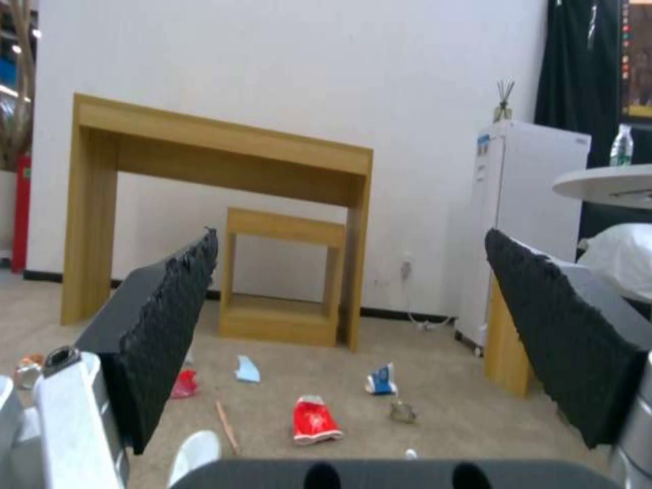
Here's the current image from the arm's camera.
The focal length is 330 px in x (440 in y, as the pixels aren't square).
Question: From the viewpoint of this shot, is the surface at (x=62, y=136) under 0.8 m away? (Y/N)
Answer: N

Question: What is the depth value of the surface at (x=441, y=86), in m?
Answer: 2.26 m

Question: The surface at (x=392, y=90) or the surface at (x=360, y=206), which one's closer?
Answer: The surface at (x=360, y=206)

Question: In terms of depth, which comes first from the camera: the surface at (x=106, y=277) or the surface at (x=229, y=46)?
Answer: The surface at (x=106, y=277)

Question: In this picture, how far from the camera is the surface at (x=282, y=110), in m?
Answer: 2.09 m

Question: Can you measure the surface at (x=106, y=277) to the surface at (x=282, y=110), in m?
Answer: 1.23 m

